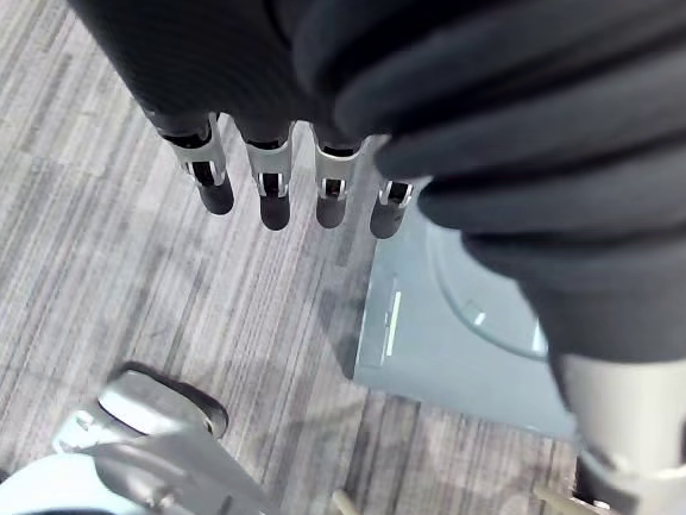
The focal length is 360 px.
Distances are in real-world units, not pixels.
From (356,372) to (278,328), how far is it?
15.1 centimetres

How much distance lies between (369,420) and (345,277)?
0.800 feet

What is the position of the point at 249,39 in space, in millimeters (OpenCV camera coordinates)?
(-17, -40, 68)

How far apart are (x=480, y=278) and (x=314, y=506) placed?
44.3 centimetres

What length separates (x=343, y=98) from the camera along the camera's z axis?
0.211ft

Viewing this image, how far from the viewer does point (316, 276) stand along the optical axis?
2.026 ft

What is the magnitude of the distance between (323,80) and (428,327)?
45.5 cm

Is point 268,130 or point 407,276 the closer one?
point 268,130

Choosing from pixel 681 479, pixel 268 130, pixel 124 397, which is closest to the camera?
pixel 681 479

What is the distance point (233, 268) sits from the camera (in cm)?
58.9

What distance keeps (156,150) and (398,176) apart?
637 millimetres

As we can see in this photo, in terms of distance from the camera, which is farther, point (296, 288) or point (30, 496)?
point (296, 288)

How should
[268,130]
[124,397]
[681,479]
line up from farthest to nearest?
[124,397]
[268,130]
[681,479]

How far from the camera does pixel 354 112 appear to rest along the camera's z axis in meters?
0.065

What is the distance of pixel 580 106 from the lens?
4.5cm

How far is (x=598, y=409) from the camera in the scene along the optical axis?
6.2cm

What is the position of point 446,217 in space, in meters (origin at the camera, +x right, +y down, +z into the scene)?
(0.019, -0.007, 0.067)

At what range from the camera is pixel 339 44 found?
0.191 ft

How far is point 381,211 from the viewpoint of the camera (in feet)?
0.508

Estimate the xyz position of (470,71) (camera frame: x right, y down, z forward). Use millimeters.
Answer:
(17, -25, 50)

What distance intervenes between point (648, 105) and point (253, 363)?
0.586 metres

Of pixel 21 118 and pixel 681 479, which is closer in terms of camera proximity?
pixel 681 479

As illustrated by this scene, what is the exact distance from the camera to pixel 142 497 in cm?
15.7
